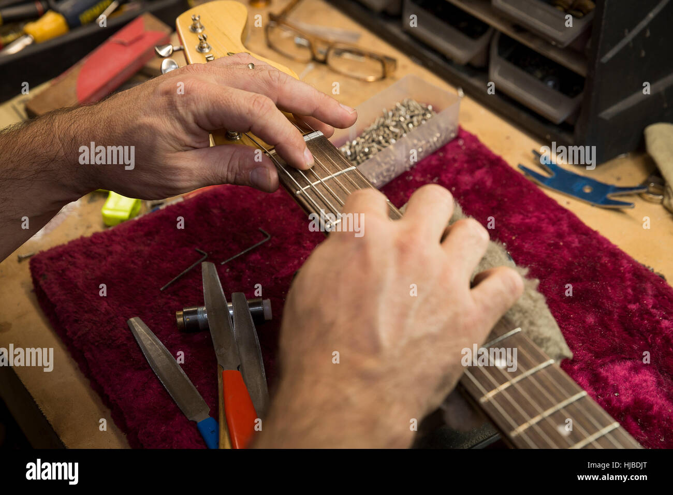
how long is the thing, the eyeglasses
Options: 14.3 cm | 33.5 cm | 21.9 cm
14.3 cm
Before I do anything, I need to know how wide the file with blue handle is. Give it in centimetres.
1.8 cm
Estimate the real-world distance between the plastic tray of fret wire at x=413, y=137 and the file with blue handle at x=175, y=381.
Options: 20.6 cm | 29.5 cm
29.5 cm
